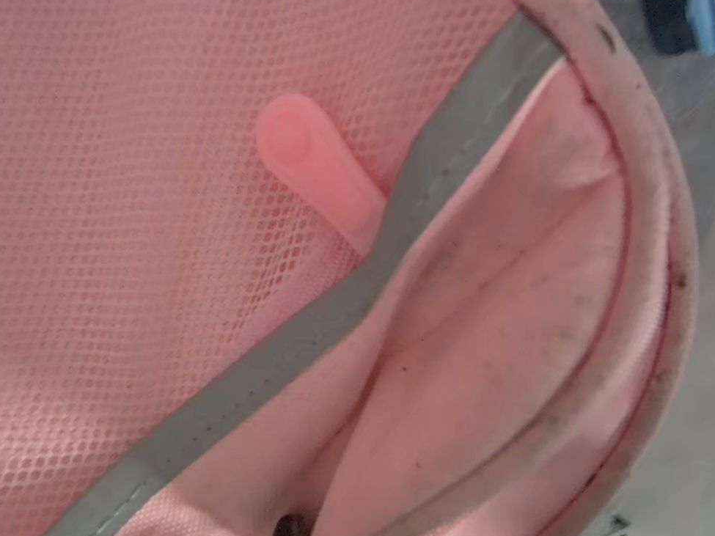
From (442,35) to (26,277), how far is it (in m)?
0.08

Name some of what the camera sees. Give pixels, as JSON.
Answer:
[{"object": "grey reflective strip", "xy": [229, 397]}]

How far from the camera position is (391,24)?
2.67 inches

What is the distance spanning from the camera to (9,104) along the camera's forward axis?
76mm

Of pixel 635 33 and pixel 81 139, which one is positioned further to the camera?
pixel 635 33

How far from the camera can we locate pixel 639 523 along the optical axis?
0.73m

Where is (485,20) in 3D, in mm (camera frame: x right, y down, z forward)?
(16, -30, 65)

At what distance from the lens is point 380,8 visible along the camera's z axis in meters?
0.07

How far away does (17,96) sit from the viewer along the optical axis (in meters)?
0.08

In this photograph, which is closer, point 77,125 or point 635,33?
point 77,125

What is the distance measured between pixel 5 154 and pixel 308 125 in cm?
5.1

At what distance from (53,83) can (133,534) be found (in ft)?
0.27

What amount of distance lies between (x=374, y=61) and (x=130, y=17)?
4.0 cm

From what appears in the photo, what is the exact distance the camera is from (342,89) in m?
0.07

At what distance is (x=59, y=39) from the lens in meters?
0.08

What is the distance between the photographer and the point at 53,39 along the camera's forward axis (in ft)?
0.25

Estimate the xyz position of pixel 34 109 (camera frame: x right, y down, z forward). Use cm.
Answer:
(-5.3, -2.4, 7.7)
